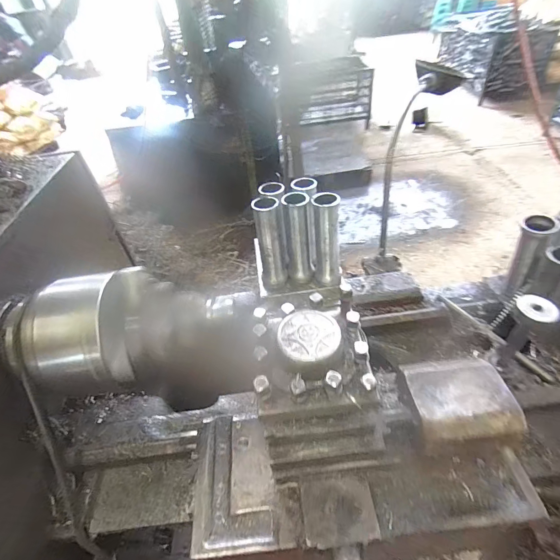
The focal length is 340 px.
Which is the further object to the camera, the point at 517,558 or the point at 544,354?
the point at 517,558

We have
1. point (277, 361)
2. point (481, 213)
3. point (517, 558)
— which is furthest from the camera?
point (481, 213)

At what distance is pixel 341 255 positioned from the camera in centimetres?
214.3

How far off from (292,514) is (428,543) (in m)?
0.932

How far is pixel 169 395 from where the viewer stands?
803 mm

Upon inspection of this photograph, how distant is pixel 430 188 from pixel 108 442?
2649 mm

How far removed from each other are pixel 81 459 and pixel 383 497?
49.0 cm

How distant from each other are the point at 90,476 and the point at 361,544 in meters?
0.492

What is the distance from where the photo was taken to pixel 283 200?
64.1cm

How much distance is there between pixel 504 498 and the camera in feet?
1.557

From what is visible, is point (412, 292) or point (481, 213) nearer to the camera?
point (412, 292)

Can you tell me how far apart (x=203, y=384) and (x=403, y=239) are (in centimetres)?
183.7

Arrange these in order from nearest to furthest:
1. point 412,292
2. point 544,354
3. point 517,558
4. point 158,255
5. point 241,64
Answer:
point 544,354
point 412,292
point 517,558
point 158,255
point 241,64

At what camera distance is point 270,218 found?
2.134ft

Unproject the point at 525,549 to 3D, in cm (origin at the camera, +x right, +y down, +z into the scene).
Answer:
(73.6, 80.7, 103.0)

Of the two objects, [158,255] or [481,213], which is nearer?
[158,255]

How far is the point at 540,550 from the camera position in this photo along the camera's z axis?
102.3 cm

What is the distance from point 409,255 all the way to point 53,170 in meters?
1.891

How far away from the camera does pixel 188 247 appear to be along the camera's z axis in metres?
2.158

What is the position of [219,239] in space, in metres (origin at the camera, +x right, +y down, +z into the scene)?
(-0.400, -0.266, 2.289)

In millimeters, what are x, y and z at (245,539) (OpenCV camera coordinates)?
(-47, 354, 470)

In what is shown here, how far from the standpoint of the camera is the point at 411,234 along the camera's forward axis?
2300 millimetres

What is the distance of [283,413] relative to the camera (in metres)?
0.427
